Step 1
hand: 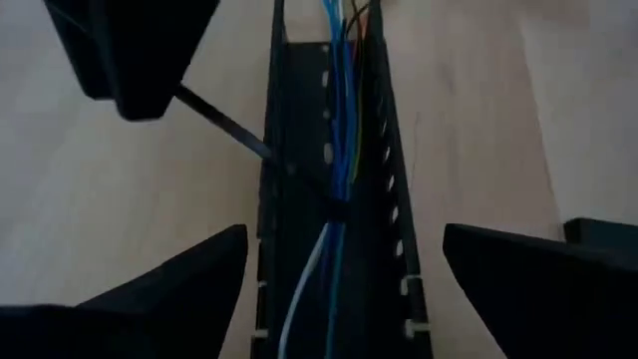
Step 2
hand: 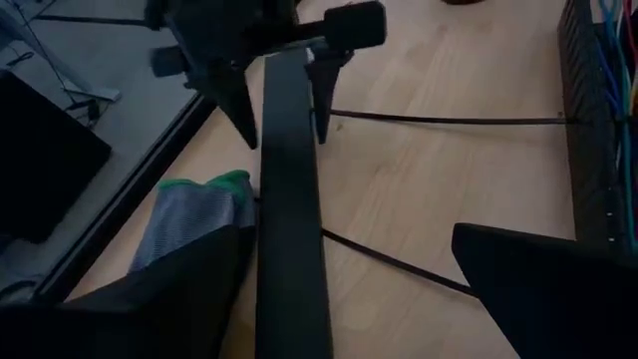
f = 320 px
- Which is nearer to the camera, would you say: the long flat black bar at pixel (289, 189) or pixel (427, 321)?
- Pixel (427, 321).
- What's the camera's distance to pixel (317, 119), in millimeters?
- About 267mm.
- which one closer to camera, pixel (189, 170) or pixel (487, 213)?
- Pixel (487, 213).
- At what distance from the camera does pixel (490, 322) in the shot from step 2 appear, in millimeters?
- About 187mm.
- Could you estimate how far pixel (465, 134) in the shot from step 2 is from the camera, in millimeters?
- About 259mm.
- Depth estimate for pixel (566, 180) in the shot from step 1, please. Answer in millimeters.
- About 152mm.
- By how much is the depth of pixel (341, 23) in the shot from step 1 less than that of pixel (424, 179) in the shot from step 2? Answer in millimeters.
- 51mm.
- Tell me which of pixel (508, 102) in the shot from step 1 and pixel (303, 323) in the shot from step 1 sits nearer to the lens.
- Pixel (303, 323) in the shot from step 1.
